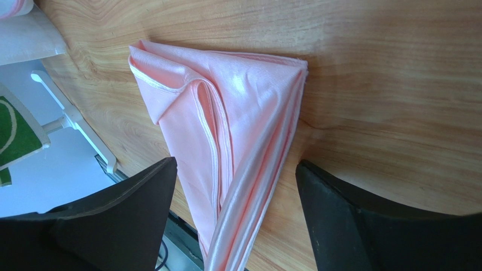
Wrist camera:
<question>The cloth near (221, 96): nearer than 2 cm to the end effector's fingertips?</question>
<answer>nope</answer>
